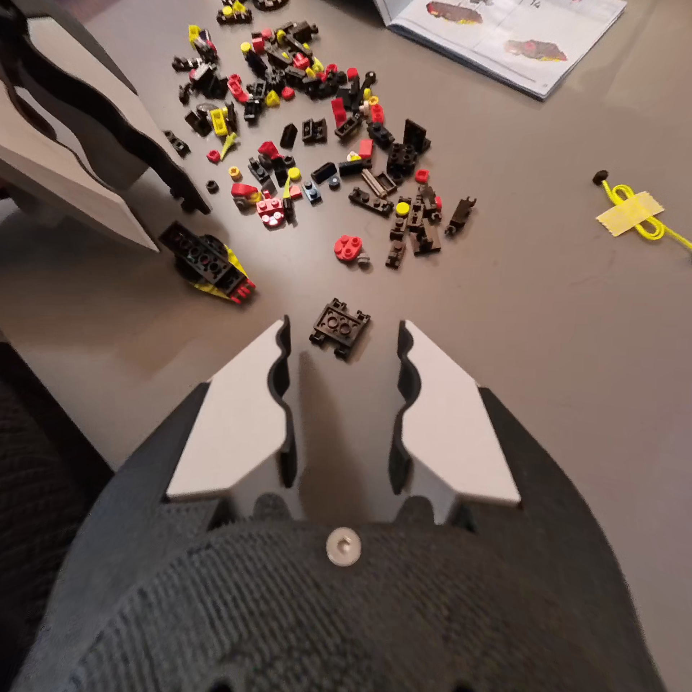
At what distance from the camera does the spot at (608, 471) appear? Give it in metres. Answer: around 0.138 metres
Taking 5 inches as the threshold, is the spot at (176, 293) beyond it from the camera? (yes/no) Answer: yes
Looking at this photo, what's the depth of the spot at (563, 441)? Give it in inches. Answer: around 5.6 inches
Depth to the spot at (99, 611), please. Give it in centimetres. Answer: around 4.6 centimetres
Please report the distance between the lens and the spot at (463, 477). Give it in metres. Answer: around 0.065 metres
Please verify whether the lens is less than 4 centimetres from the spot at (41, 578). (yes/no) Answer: no
